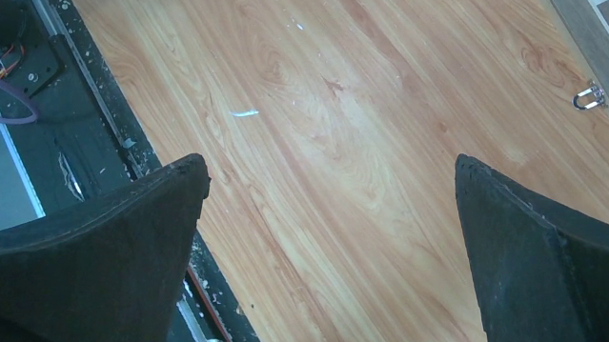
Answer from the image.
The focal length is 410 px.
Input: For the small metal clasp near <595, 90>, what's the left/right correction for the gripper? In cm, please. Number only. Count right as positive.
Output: 21
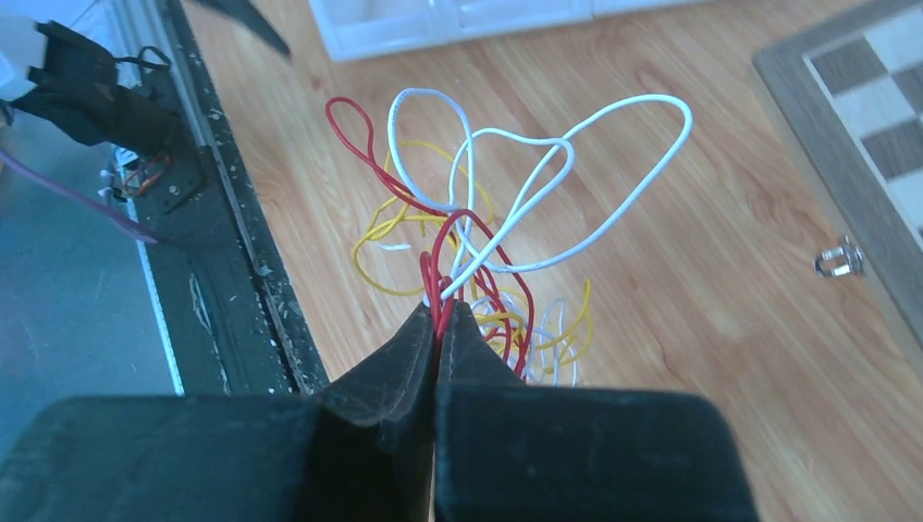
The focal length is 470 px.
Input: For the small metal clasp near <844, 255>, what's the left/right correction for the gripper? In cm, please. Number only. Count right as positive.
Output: 25
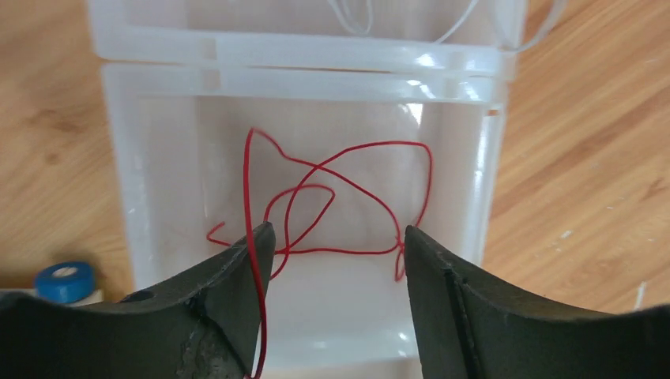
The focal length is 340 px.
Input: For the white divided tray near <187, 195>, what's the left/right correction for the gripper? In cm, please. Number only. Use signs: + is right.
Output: -7
